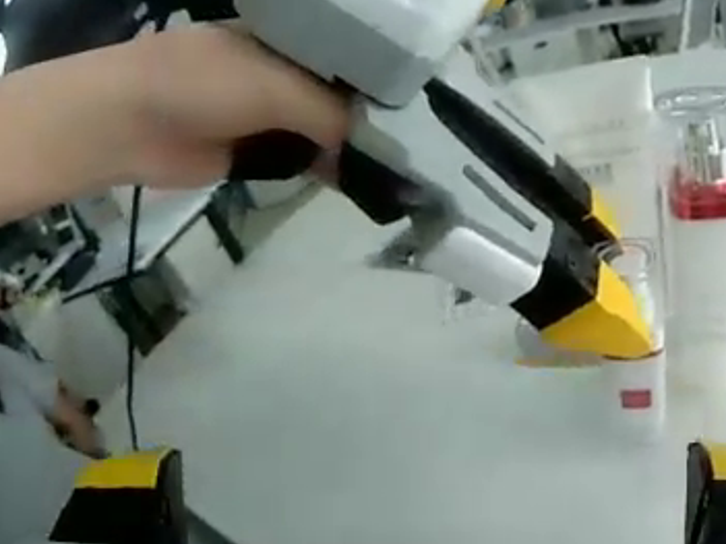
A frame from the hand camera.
Operator: I want to know how far the spot at x=646, y=410 is from the camera.
Robot: 17.0 cm.
Operator: How far from the spot at x=191, y=439 is the taller pump bottle @ x=706, y=230?
Robot: 44.1 cm.
Operator: Say the depth of the taller pump bottle @ x=706, y=230.
Robot: 14.0 cm.
Operator: From where this photo was taken, how far away is the spot at x=516, y=292?
Robot: 12.0 cm.
Operator: Looking at this photo, what's the depth of the small bottle @ x=636, y=375?
Robot: 15.9 cm.
